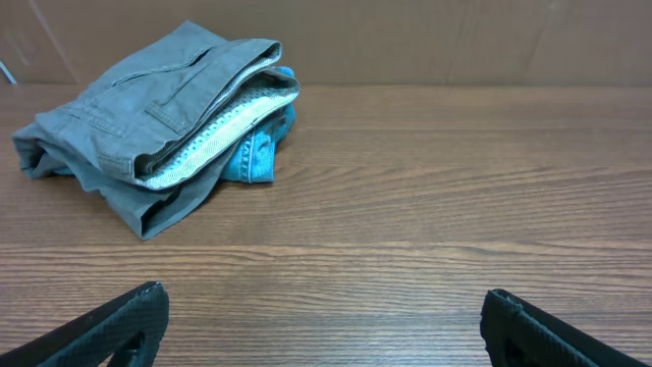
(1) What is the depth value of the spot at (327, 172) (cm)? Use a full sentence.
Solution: Looking through the camera, the spot at (327, 172) is about 39.8 cm away.
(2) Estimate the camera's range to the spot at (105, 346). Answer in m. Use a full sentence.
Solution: The spot at (105, 346) sits 0.070 m from the camera.
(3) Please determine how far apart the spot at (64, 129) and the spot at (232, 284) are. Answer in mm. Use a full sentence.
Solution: The vector from the spot at (64, 129) to the spot at (232, 284) has a length of 216 mm.
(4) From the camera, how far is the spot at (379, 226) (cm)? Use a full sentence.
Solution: The spot at (379, 226) lies at roughly 32.9 cm from the camera.
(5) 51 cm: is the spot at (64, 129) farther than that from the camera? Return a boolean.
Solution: False
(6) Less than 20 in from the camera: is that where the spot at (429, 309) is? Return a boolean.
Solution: True
